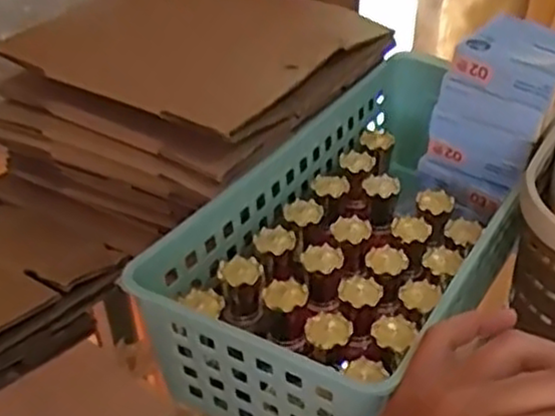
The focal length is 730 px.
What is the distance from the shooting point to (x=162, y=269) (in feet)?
1.173

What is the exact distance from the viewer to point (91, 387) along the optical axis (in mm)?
587

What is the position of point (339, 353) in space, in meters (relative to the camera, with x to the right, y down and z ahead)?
(0.029, 0.068, 0.335)

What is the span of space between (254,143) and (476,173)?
0.443ft

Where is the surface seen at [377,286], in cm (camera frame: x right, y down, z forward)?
(5.2, 4.0, 36.8)

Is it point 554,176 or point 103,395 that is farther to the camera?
point 103,395

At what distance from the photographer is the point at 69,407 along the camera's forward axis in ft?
1.915

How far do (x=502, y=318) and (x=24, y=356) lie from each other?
248mm

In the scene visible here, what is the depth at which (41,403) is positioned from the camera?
1.861 ft

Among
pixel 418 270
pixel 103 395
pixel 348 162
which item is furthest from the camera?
pixel 103 395

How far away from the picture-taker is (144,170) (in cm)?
41.8

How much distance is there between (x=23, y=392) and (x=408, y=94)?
0.352 metres

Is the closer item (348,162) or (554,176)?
(554,176)

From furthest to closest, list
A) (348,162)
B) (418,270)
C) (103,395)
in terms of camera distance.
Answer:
(103,395) → (348,162) → (418,270)

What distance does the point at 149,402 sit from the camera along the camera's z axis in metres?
0.630

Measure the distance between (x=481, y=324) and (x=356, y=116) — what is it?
22.8 centimetres

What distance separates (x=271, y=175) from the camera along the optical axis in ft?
1.360

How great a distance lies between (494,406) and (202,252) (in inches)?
7.33

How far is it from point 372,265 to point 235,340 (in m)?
0.095

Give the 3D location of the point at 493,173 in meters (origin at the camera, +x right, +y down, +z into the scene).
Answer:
(0.130, -0.020, 0.433)

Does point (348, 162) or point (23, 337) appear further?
point (348, 162)

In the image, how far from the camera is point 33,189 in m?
0.475

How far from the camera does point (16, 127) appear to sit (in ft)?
1.489
